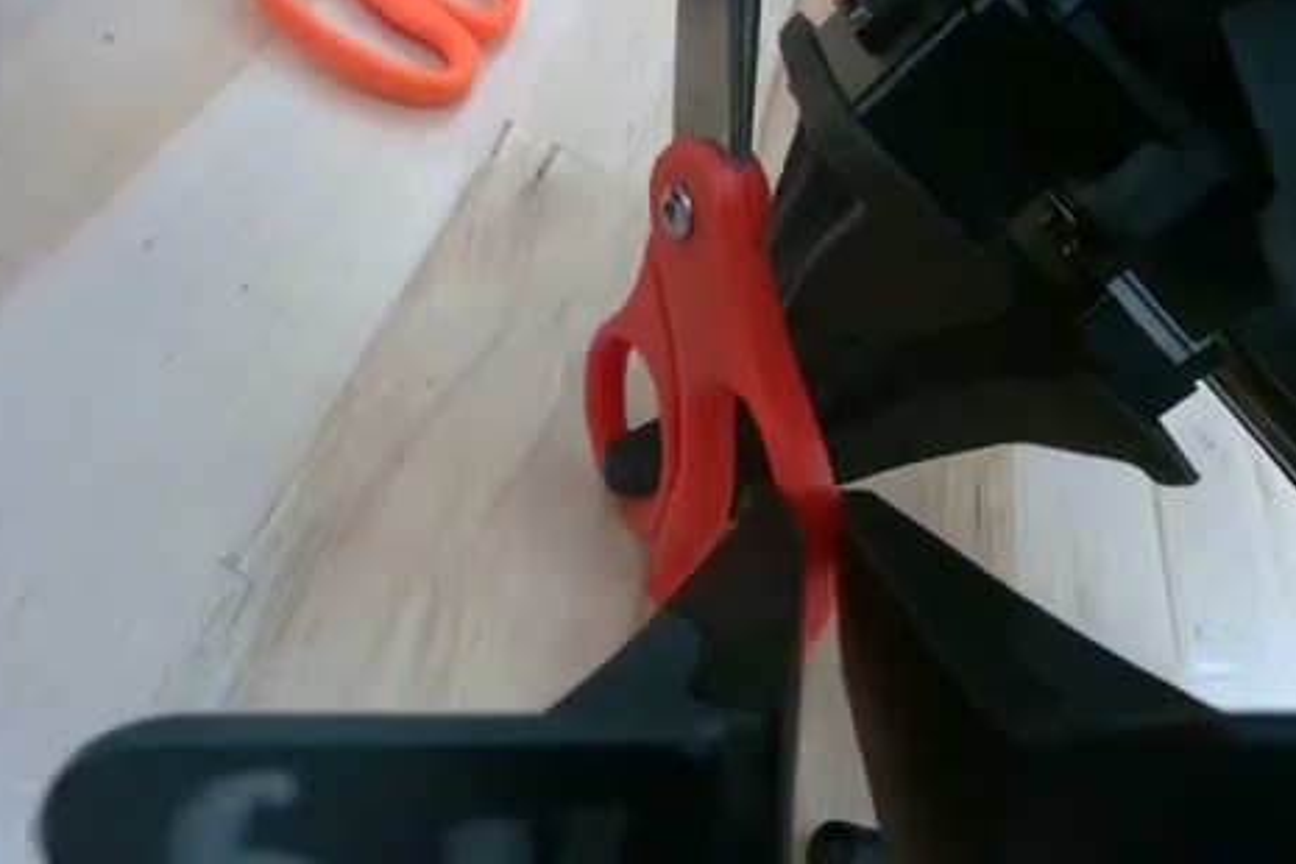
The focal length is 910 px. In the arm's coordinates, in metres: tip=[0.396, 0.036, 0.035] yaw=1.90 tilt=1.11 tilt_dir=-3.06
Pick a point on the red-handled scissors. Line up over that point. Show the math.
Red-handled scissors: at (703, 391)
Spot straight below the gripper: (682, 663)
Error right in the picture ~ -0.017 m (as if seen from straight overhead; perspective puts the point's pixel right of the landing spot)
Error up in the picture ~ 0.016 m
Picture right, in the arm's axes = (cos(yaw), sin(yaw)) = (cos(1.90), sin(1.90)) = (-0.323, 0.946)
Picture up, in the arm's axes = (-sin(yaw), cos(yaw)) = (-0.946, -0.323)
Move = error right * picture right + error up * picture up = -0.017 * (-0.323, 0.946) + 0.016 * (-0.946, -0.323) = (-0.010, -0.021) m
Target = tip + move = (0.396, 0.036) + (-0.010, -0.021) = (0.386, 0.015) m
Length of the move = sqrt((-0.010)**2 + (-0.021)**2) = 0.023 m
Already lined up (within 0.02 m)? 0.023 >= 0.02, so no
